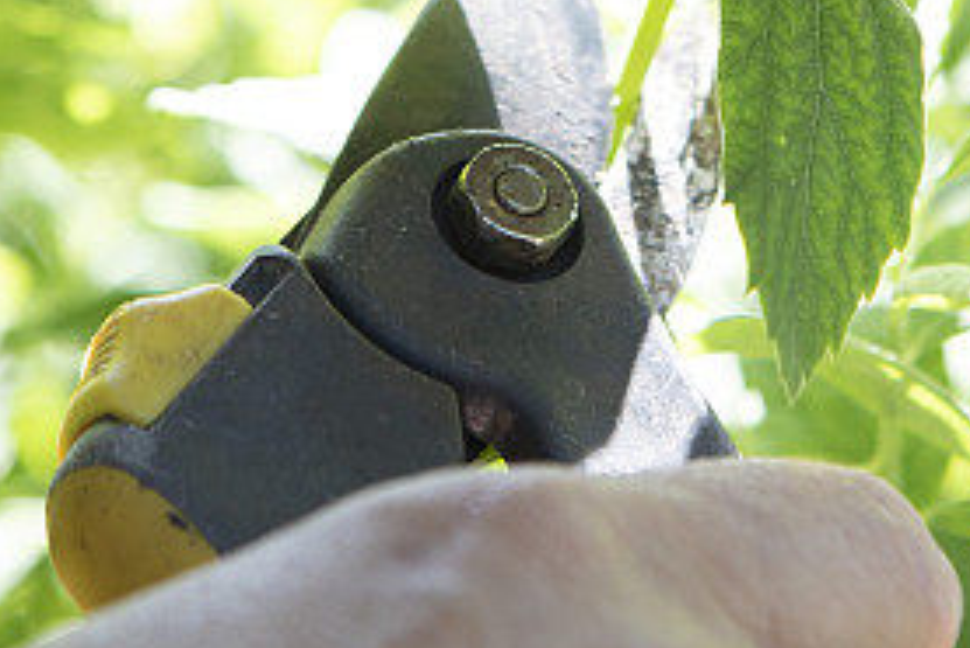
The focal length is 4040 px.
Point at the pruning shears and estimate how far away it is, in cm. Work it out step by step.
Position in the image: (404, 306)
Opposite edges: (61, 579), (607, 131)
Apparent size = sqrt((607 - 61)^2 + (579 - 131)^2) = 706 px
Physical size ≈ 7.0 cm
Distance from the camera = focal length * physical size / apparent size = 4040 * 7.0 / 706 = 40.1 cm
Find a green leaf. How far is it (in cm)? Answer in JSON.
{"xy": [814, 106], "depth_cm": 39.1}
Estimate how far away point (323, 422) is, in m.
0.393
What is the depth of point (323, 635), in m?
0.355
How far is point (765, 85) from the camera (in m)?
0.391
